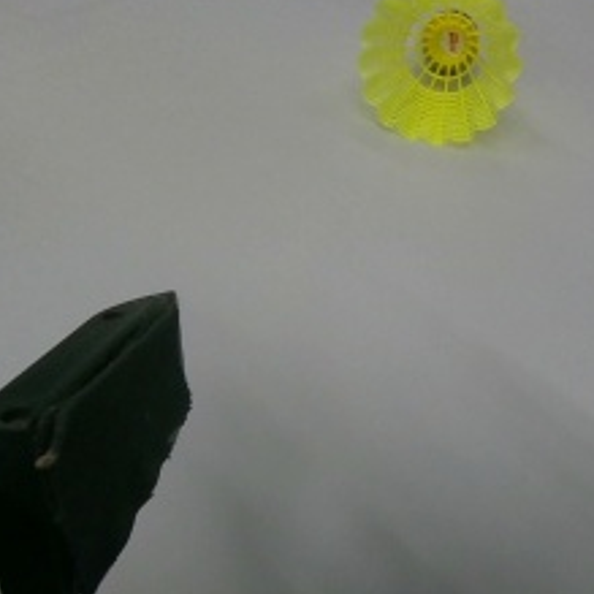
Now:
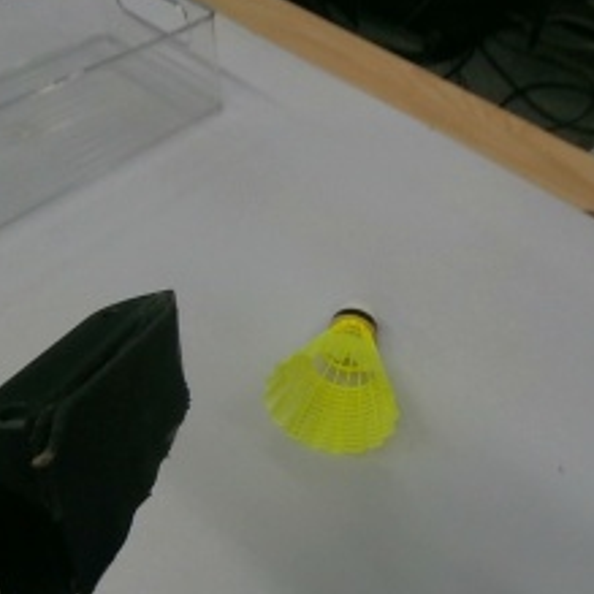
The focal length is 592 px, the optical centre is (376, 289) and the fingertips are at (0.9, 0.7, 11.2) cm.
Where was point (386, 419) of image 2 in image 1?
[496, 106]
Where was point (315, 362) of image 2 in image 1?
[412, 63]
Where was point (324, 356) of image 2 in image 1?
[419, 61]
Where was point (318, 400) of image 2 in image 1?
[415, 96]
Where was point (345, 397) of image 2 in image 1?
[446, 92]
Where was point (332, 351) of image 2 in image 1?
[428, 60]
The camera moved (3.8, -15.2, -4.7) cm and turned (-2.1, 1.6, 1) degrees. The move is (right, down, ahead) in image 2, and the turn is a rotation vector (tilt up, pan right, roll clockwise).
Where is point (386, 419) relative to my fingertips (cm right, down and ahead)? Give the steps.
Match in image 1: (496, 106)
Lens distortion: small
With the camera's turn undone = (496, 106) rotated by (2.1, -1.6, -1) degrees = (477, 81)
Disparity in y = 81 - 419 = -338 px
Pixels from centre = 81 - 289 = -208 px
Depth = (focal length · move down - pixels from centre · move ahead) / disparity = (592 · (-15.2) - (-208) · (-4.7)) / (-338) = (-8998.4 - 977.6) / (-338) = -9976 / (-338) = 29.5 cm
Right of the camera = (x - centre x) · depth / focal length = (386 - 376) · 29.5 / 592 = 0.5 cm
Down from the camera = (y - centre y) · depth / focal length = (419 - 289) · 29.5 / 592 = 6.5 cm
Offset = (right, down, depth) - fingertips = (0.5, 6.5, 29.5) - (0.9, 0.7, 11.2) = (-0.4, 5.8, 18.3) cm
Between the fingers? no
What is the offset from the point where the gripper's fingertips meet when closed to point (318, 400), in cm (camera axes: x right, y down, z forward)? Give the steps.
Match in image 1: (415, 96)
Lens distortion: small
With the camera's turn undone = (415, 96) rotated by (2.1, -1.6, -1) degrees = (395, 71)
Disparity in y = 71 - 400 = -329 px
Pixels from centre = 71 - 289 = -218 px
Depth = (focal length · move down - pixels from centre · move ahead) / disparity = (592 · (-15.2) - (-218) · (-4.7)) / (-329) = (-8998.4 - 1024.6) / (-329) = -10023 / (-329) = 30.5 cm
Right of the camera = (x - centre x) · depth / focal length = (318 - 376) · 30.5 / 592 = -3.0 cm
Down from the camera = (y - centre y) · depth / focal length = (400 - 289) · 30.5 / 592 = 5.7 cm
Offset = (right, down, depth) - fingertips = (-3.0, 5.7, 30.5) - (0.9, 0.7, 11.2) = (-3.9, 5.0, 19.3) cm
Between the fingers? no
